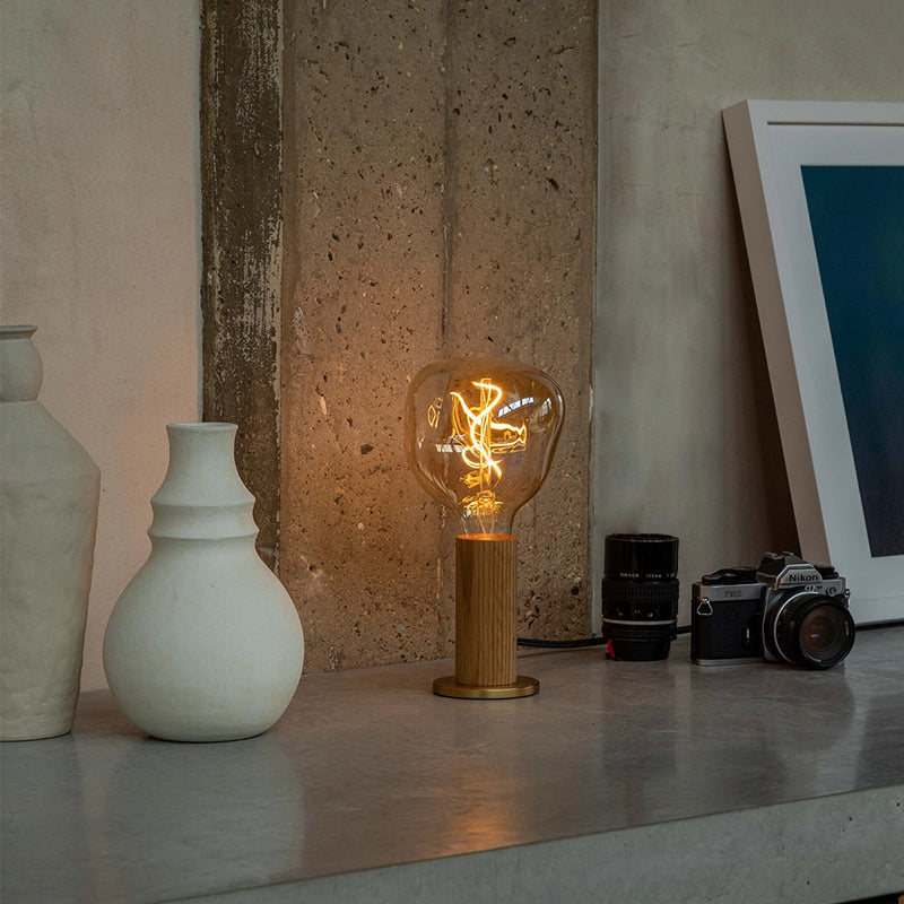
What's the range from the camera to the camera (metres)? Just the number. 1.97
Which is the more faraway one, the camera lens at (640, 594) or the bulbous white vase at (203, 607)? camera lens
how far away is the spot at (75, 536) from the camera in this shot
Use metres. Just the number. 1.68
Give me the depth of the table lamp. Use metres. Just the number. 1.86
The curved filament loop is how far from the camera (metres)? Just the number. 1.85
